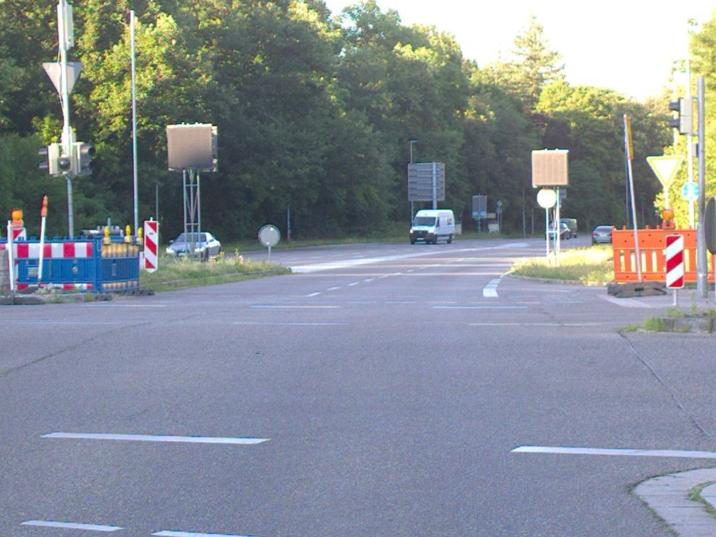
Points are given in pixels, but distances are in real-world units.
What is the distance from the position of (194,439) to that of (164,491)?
2420mm

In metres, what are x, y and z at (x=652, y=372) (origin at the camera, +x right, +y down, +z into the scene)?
(2.34, 0.83, 18.29)

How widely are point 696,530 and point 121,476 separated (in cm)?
344

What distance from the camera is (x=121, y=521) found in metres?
10.7

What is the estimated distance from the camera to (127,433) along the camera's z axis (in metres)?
14.8

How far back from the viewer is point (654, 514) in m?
10.8

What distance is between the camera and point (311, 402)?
16.5 meters

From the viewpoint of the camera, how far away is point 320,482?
12.1 meters

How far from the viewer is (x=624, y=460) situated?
12887 mm

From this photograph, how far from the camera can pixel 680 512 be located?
36.1ft

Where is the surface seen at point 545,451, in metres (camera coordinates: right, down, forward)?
(1.09, 1.05, 13.29)

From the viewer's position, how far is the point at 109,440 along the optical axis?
14291mm

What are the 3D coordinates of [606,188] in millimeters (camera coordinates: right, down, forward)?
(7834, -2524, 72518)

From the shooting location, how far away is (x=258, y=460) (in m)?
13.0

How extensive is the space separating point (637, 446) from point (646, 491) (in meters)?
1.84

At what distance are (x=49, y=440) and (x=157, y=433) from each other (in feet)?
2.32
